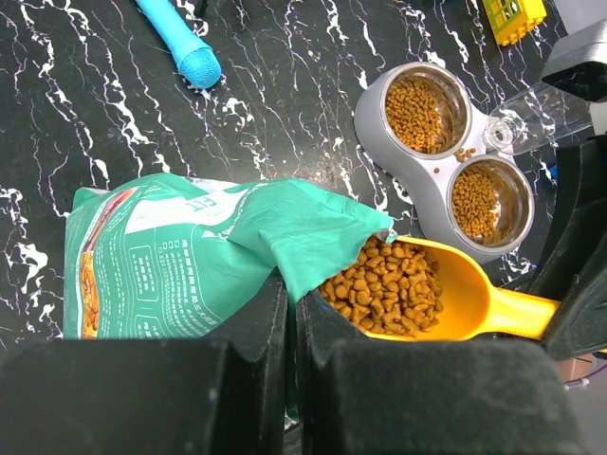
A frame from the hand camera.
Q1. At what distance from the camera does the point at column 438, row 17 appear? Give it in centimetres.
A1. About 56.9 cm

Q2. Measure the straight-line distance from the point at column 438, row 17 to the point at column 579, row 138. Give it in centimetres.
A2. About 30.6 cm

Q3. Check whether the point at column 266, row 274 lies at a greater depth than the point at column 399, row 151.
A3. No

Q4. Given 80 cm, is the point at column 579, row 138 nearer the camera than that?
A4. Yes

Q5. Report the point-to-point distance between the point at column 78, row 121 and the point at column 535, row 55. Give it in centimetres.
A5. About 69.3 cm

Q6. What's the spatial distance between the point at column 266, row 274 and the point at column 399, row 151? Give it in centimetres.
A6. About 38.6 cm

